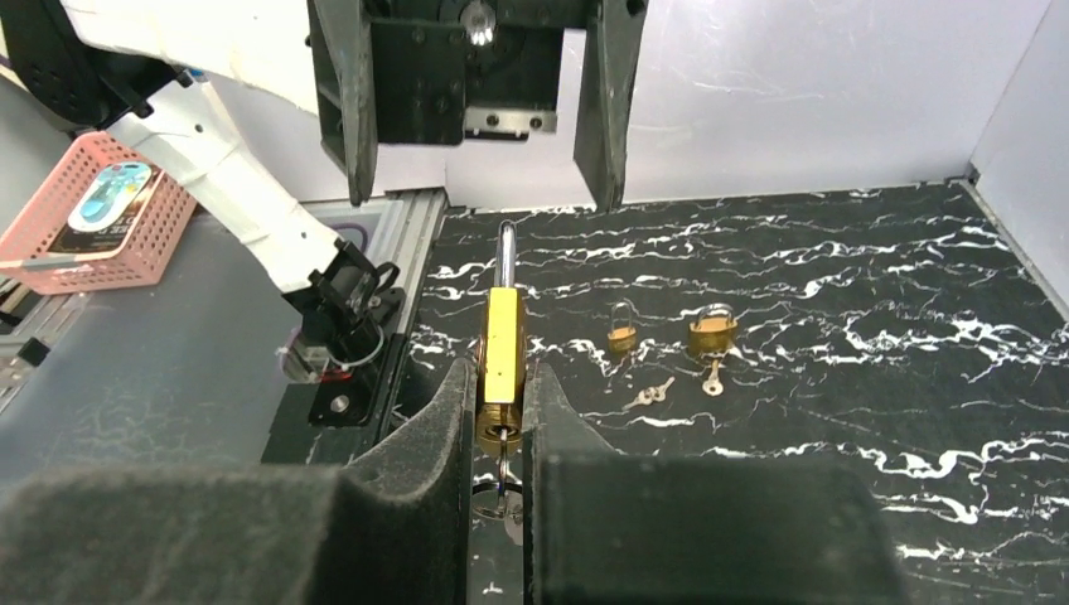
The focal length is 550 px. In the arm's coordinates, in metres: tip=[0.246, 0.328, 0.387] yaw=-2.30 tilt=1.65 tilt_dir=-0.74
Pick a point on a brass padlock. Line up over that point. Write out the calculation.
Brass padlock: pixel (714, 328)
Where the gripper would land: (506, 372)
Gap right in the picture ≈ 0.159 m
Gap up in the picture ≈ 0.280 m
Picture right, in the arm's axes = (cos(yaw), sin(yaw)) = (cos(-2.30), sin(-2.30)) = (-0.666, -0.746)
Picture up, in the arm's axes = (-sin(yaw), cos(yaw)) = (0.746, -0.666)
Move = gap right · picture right + gap up · picture up = 0.159 · (-0.666, -0.746) + 0.280 · (0.746, -0.666) = (0.103, -0.305) m
Target = tip + move = (0.246, 0.328) + (0.103, -0.305) = (0.349, 0.023) m
Length of the move = √(0.103² + (-0.305)²) = 0.322 m
Lined up before the move (within 0.02 m)? 0.322 ≥ 0.02, so no
